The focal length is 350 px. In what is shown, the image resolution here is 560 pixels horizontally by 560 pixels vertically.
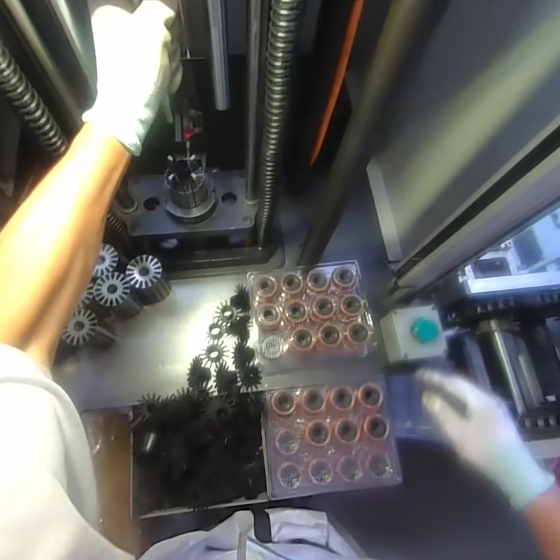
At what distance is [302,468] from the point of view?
20.55 inches

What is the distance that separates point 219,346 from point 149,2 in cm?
44.4

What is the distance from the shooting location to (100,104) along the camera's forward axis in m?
0.284

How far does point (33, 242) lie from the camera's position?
0.247 meters

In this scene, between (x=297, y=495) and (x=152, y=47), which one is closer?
(x=152, y=47)

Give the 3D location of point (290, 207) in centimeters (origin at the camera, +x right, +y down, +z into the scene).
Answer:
(1.9, -13.9, 68.6)

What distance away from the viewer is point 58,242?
254 millimetres

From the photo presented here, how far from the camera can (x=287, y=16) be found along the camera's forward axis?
264 millimetres

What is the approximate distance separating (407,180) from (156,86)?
47.5 centimetres

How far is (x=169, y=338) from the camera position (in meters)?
0.575

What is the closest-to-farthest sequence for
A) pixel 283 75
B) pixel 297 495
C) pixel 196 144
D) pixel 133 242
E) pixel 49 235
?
pixel 49 235, pixel 283 75, pixel 297 495, pixel 133 242, pixel 196 144

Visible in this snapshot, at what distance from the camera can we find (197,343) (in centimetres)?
56.9

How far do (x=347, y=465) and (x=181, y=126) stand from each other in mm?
631

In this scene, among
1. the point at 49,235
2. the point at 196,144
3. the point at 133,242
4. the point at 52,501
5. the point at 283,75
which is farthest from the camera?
the point at 196,144

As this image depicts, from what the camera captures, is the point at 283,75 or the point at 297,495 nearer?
the point at 283,75

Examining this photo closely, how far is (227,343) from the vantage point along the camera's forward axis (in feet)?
1.932

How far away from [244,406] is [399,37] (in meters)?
0.476

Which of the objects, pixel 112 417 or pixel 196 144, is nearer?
pixel 112 417

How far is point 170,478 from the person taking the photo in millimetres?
508

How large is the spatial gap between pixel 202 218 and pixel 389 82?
0.320m

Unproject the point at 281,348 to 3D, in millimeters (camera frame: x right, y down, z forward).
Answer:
(1, 110, 551)

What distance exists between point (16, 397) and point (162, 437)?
13.57 inches

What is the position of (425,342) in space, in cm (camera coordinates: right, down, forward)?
(22.7, 9.9, 55.7)
